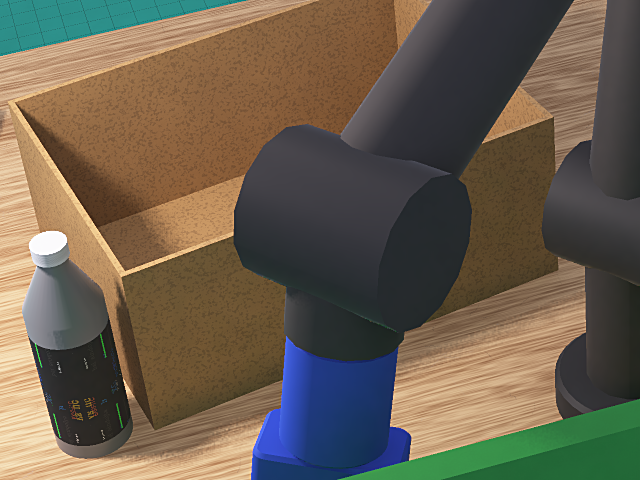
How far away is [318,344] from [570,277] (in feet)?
2.092

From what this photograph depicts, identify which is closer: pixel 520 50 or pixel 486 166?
pixel 520 50

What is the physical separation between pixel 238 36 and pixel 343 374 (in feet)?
2.385

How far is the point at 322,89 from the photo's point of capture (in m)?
1.829

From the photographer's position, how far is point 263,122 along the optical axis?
1.819m

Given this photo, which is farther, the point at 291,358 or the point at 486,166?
the point at 486,166

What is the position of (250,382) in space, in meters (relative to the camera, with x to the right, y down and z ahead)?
(-0.060, 0.123, 1.586)

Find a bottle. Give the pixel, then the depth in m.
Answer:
(75, 353), 1.477 m

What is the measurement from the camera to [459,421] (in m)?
1.538

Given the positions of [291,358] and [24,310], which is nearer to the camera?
[291,358]

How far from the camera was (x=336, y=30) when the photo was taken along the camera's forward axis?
1.798m

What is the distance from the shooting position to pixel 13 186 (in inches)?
73.75

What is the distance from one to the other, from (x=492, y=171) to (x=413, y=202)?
0.567 meters

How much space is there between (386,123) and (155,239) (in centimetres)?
73.7

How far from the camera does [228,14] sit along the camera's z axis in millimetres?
2098

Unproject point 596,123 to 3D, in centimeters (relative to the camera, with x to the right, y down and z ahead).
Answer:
(20.7, -8.7, 137.8)

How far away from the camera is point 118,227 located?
1.795m

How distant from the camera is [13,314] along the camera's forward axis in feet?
5.612
